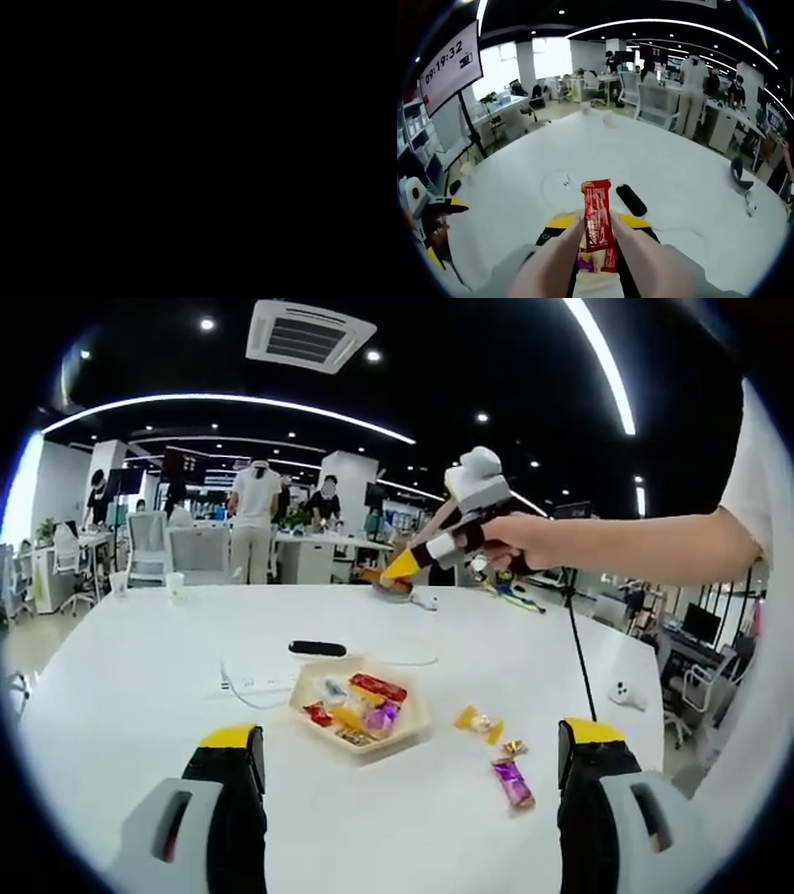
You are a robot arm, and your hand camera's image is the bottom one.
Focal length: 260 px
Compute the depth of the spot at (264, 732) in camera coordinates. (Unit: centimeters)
27.8 cm
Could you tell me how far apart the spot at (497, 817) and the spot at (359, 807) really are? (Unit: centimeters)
15.8 cm
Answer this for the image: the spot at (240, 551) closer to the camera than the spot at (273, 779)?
no
